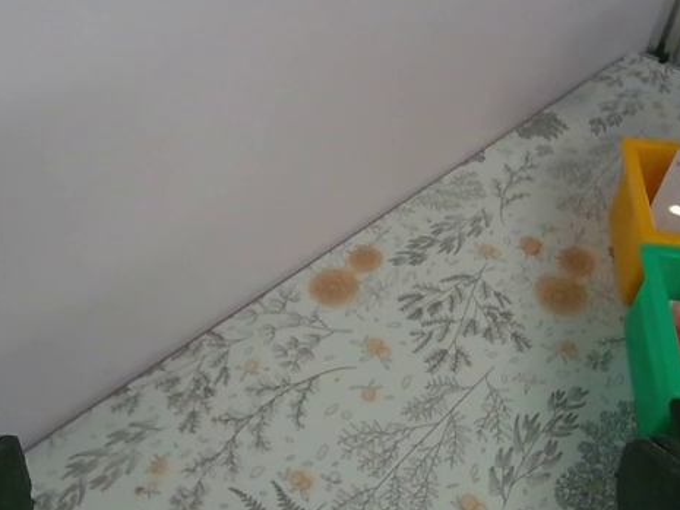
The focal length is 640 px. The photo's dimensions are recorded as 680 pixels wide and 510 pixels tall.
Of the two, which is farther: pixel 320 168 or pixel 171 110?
pixel 320 168

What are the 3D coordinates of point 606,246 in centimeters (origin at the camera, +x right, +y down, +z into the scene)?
(22.6, -0.8, 54.6)

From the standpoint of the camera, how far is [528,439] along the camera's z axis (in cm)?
42.8

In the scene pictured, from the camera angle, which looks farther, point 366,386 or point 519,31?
point 519,31

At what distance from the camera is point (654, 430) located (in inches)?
15.18

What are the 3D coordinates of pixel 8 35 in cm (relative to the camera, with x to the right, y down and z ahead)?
(-14.6, -9.7, 26.9)

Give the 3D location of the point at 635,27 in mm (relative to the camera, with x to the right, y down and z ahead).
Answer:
(336, -260, 727)

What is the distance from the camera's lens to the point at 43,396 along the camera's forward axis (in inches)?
16.34

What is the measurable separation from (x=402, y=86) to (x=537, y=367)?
0.233 metres

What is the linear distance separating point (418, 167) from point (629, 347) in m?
0.231

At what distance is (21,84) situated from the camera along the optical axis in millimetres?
286

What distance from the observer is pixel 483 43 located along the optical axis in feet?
1.743

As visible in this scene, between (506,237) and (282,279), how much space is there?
0.197 metres

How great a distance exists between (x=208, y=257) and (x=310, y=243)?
10.6 cm

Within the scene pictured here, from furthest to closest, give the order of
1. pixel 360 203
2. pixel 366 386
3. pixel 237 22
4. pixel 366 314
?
pixel 360 203 > pixel 366 314 > pixel 366 386 > pixel 237 22

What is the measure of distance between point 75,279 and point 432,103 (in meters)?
0.317

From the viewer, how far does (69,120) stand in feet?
1.028

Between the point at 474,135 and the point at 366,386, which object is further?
the point at 474,135

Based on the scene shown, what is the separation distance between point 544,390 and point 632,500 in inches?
14.87

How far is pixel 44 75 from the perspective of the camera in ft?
0.953

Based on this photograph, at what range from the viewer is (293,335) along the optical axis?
1.601 feet

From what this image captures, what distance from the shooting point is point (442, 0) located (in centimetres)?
46.2

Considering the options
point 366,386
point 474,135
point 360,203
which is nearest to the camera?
point 366,386
